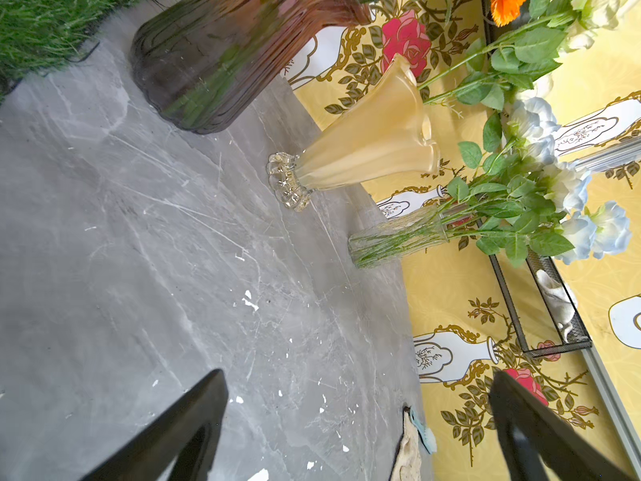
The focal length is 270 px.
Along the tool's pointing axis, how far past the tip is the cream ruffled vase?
27 cm.
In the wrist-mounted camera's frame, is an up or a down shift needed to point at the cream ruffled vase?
Up.
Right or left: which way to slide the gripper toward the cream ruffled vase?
Right.
